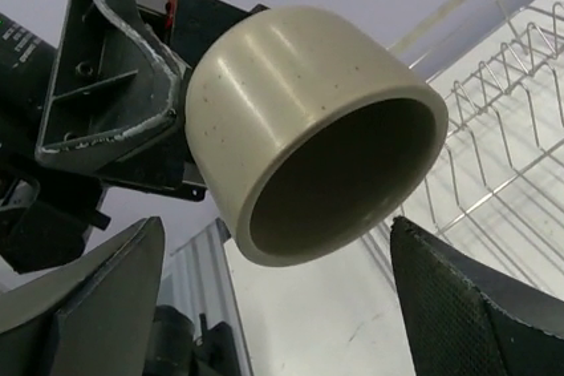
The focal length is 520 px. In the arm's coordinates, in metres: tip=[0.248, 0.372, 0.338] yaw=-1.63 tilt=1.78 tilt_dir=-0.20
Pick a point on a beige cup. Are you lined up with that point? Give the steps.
Beige cup: at (313, 129)
Going straight down, the gripper lands at: (273, 219)
Offset right in the image: about 0.031 m
Offset up in the image: about -0.016 m (measured in the arm's xy plane; from this camera angle, the point appears above the landing spot)
Image right, in the arm's axes = (cos(yaw), sin(yaw)) = (cos(-1.63), sin(-1.63)) = (-0.059, -0.998)
Image up, in the arm's axes = (-sin(yaw), cos(yaw)) = (0.998, -0.059)
Move = offset right * image right + offset up * image up = 0.031 * (-0.059, -0.998) + (-0.016) * (0.998, -0.059) = (-0.018, -0.030) m
Target = tip + move = (0.248, 0.372) + (-0.018, -0.030) = (0.230, 0.342) m
Length of the move = sqrt((-0.018)^2 + (-0.030)^2) = 0.035 m
Lined up (within 0.02 m)? 0.035 >= 0.02, so no
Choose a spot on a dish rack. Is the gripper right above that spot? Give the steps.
Dish rack: at (558, 182)
Going straight down, the gripper lands at: (273, 219)
Offset right in the image: about 0.097 m
Offset up in the image: about 0.259 m
Image right, in the arm's axes = (cos(yaw), sin(yaw)) = (cos(-1.63), sin(-1.63)) = (-0.059, -0.998)
Image up, in the arm's axes = (-sin(yaw), cos(yaw)) = (0.998, -0.059)
Move = offset right * image right + offset up * image up = 0.097 * (-0.059, -0.998) + 0.259 * (0.998, -0.059) = (0.253, -0.112) m
Target = tip + move = (0.248, 0.372) + (0.253, -0.112) = (0.501, 0.260) m
Length of the move = sqrt(0.253^2 + (-0.112)^2) = 0.277 m
Lined up (within 0.02 m)? 0.277 >= 0.02, so no
